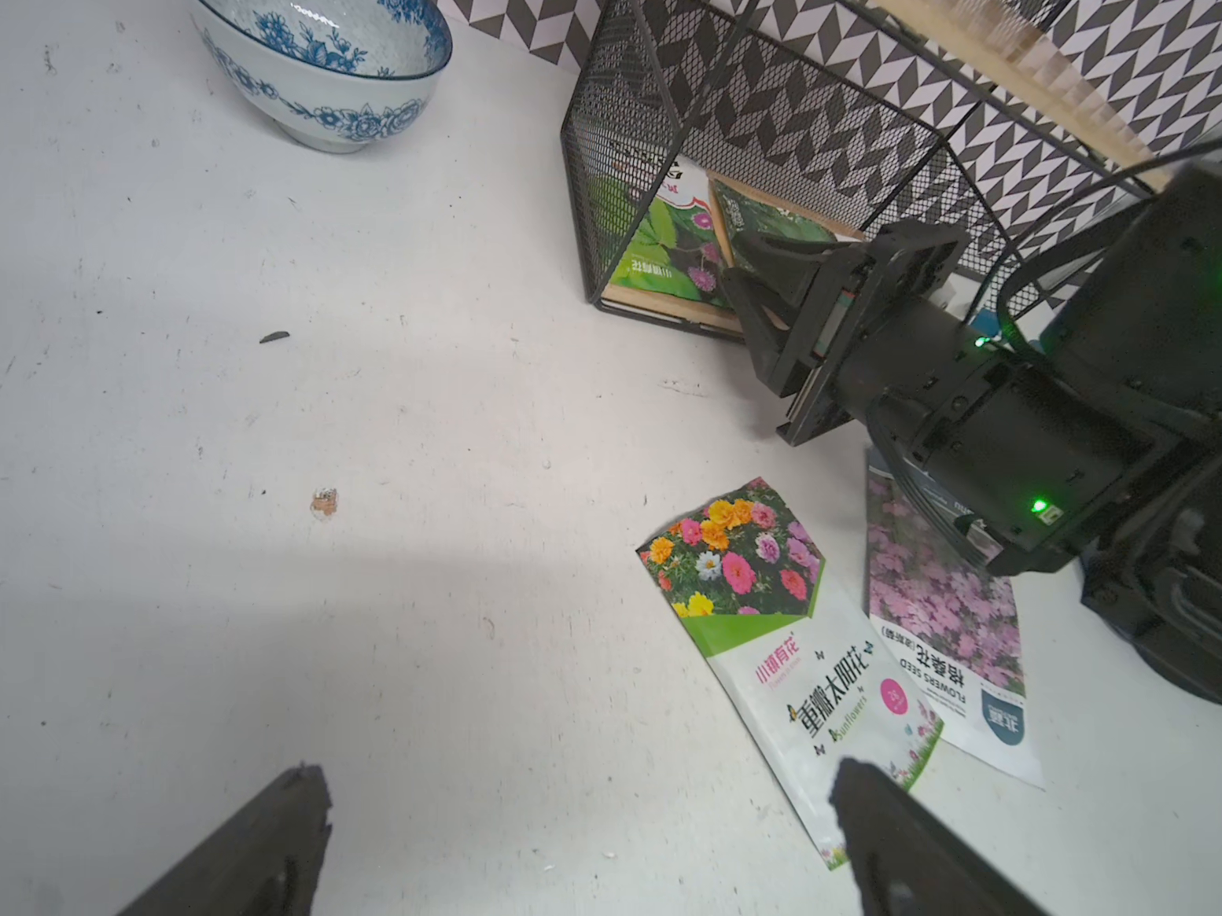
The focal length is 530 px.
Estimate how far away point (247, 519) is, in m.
0.189
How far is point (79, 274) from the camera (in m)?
0.203
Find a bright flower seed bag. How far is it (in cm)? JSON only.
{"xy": [818, 688], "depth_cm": 25.3}
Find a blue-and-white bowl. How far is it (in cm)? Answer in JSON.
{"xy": [331, 45], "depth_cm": 28.9}
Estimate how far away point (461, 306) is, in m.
0.273
